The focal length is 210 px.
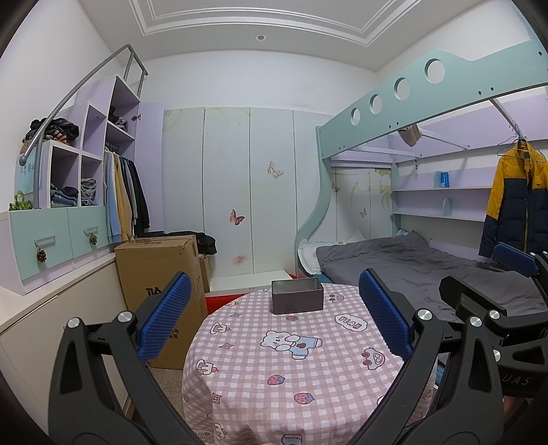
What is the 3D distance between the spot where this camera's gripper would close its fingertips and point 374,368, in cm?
34.3

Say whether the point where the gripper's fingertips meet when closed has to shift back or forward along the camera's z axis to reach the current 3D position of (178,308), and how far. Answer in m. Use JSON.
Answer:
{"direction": "back", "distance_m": 0.034}

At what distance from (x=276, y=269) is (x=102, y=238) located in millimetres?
1385

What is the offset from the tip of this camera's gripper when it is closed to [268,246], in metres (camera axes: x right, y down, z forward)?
(-0.061, 0.263, 1.650)

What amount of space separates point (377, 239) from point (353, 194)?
0.498 meters

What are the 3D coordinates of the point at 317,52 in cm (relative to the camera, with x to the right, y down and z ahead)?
(44.8, -170.3, 177.9)

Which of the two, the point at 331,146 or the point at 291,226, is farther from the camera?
the point at 291,226

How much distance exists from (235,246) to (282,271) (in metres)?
0.451

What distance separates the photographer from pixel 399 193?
78.50 inches

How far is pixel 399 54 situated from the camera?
1.569m

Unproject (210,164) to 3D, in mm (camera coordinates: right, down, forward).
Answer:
(-531, -383, 1648)

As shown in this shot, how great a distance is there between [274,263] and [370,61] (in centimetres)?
247.4

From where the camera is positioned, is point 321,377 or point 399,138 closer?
point 321,377

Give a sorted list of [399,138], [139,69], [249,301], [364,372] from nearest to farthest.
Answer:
[364,372] < [249,301] < [139,69] < [399,138]

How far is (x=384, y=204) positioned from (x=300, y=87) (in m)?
1.469

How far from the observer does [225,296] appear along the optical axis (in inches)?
54.18

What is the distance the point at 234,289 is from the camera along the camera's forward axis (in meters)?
1.418

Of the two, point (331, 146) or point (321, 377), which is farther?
point (331, 146)

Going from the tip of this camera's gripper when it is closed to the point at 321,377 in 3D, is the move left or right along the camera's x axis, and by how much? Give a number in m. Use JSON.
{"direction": "right", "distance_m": 0.080}

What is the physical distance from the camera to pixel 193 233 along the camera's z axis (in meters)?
1.432

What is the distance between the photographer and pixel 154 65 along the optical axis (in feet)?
4.830

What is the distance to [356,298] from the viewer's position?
57.8cm

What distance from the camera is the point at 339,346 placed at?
367mm

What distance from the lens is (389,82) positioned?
0.850 metres

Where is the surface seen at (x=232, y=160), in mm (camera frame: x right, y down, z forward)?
(-357, -414, 1687)

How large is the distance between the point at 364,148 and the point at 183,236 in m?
1.432

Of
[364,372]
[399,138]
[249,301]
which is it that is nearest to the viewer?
[364,372]
